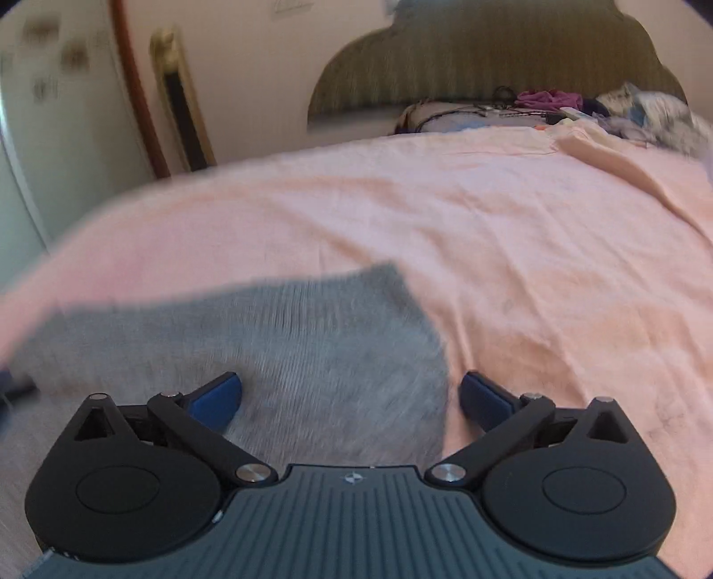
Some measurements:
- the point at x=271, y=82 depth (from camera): 106.8cm
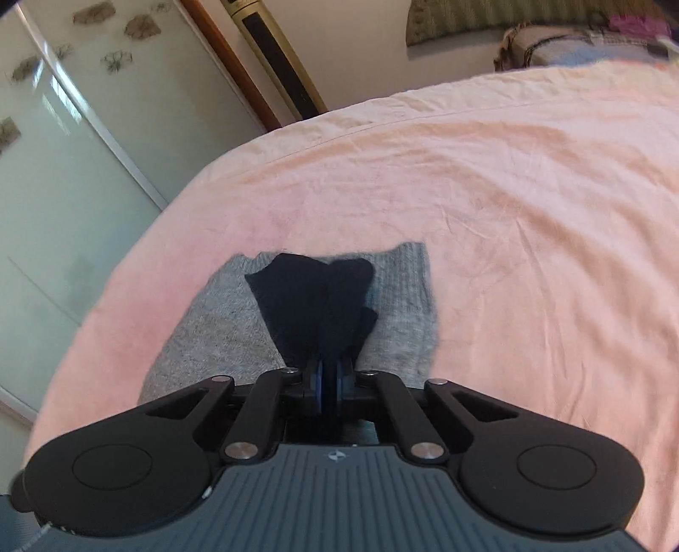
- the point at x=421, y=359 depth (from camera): 13.1cm
